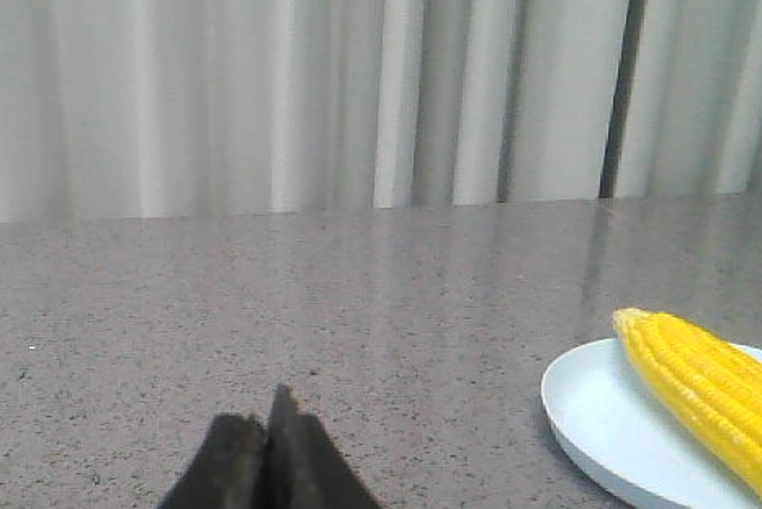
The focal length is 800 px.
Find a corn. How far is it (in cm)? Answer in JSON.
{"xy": [731, 400], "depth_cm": 39.4}
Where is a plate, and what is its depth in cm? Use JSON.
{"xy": [615, 431], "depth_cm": 43.6}
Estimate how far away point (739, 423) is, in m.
0.38
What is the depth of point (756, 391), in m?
0.39
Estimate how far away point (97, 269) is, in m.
0.67
